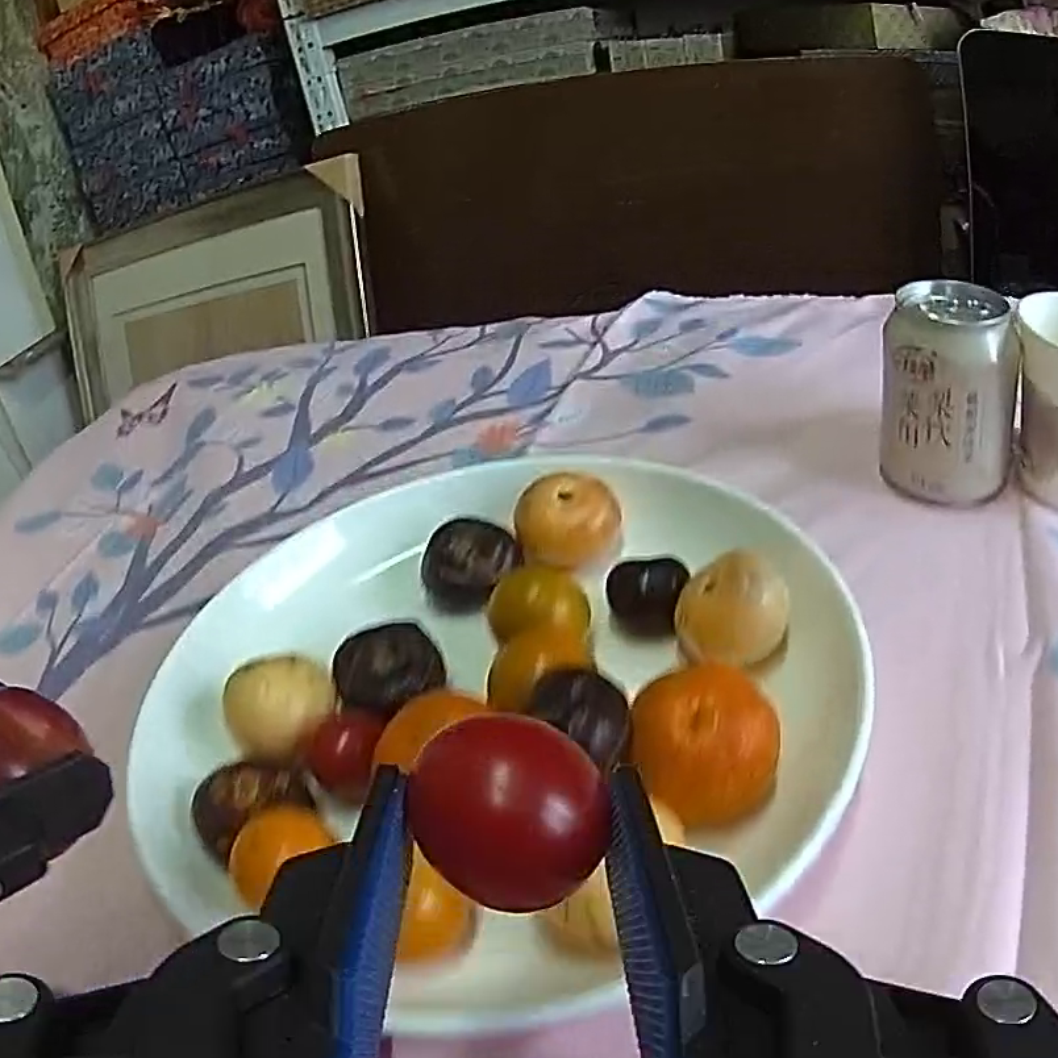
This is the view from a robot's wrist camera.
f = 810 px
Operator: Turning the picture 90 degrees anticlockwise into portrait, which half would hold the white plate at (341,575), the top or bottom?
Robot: bottom
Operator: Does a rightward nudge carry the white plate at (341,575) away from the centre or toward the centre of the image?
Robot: toward the centre
